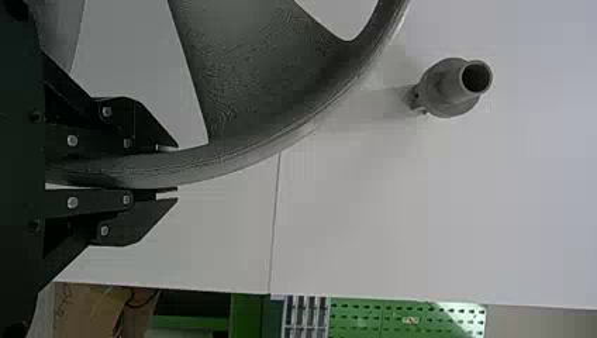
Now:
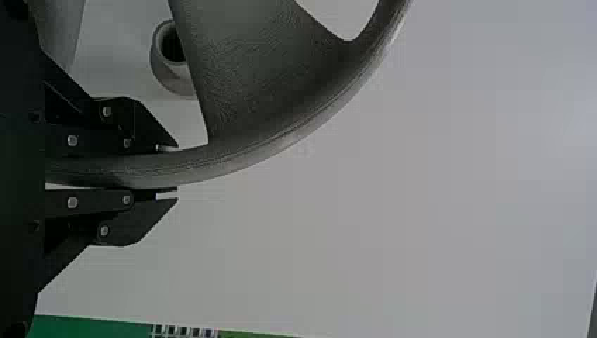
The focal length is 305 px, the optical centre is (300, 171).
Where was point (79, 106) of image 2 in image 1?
on the gripper
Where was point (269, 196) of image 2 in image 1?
[482, 189]
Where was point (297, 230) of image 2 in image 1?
[505, 216]
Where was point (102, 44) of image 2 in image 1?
hidden
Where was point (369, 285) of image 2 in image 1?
[566, 258]
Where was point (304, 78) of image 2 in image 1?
moved
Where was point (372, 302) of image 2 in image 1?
[570, 272]
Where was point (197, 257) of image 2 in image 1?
[430, 243]
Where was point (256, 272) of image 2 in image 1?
[476, 252]
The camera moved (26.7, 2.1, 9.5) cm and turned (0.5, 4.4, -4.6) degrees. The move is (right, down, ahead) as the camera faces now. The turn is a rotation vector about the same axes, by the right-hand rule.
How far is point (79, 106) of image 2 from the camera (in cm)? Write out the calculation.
Same point in image 1: it moves with the camera, so can't triangulate
Depth ≈ 10.8 cm
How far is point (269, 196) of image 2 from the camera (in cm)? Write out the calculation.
Same point in image 1: (482, 189)
Lens distortion: small
Without the rotation = (482, 189) rotated by (-0.5, -4.4, 4.6) degrees = (450, 204)
Parallax in x = 450 - 269 = 181 px
Pixels from centre = 450 - 300 = 150 px
Depth = (focal length × move right - pixels from centre × move ahead) / parallax = (305 × 26.7 - 150 × 9.5) / 181 = (8143.5 - 1425) / 181 = 6718.5 / 181 = 37.1 cm
